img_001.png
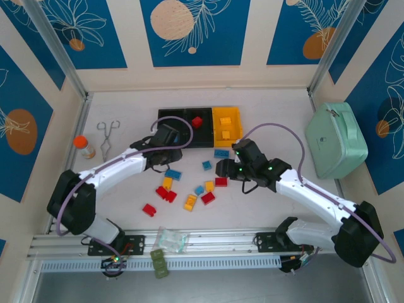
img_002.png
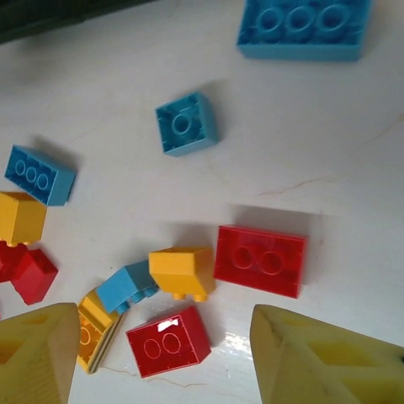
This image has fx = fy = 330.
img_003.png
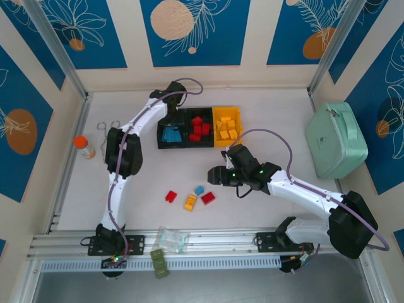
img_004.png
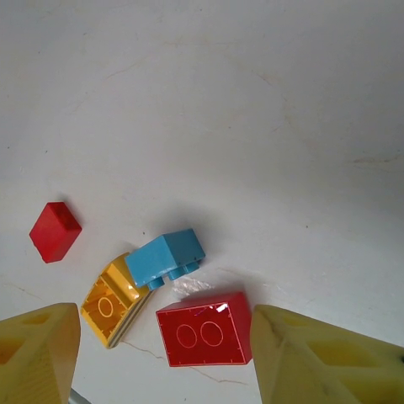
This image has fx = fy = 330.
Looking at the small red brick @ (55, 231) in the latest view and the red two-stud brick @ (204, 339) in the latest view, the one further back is the small red brick.
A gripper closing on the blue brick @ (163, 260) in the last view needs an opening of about 2.4 centimeters.
